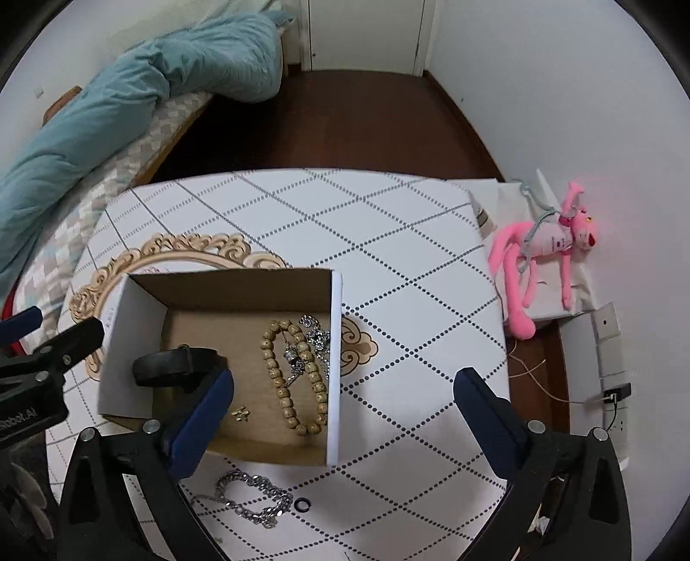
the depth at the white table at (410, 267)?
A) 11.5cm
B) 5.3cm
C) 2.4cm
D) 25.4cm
D)
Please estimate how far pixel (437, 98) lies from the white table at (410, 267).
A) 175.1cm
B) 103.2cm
A)
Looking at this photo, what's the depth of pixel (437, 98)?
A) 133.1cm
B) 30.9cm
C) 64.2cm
A)
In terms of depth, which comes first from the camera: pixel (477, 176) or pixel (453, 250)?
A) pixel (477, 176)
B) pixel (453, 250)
B)
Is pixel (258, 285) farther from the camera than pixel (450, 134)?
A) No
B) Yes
A)
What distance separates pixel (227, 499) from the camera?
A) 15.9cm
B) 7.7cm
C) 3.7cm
A)
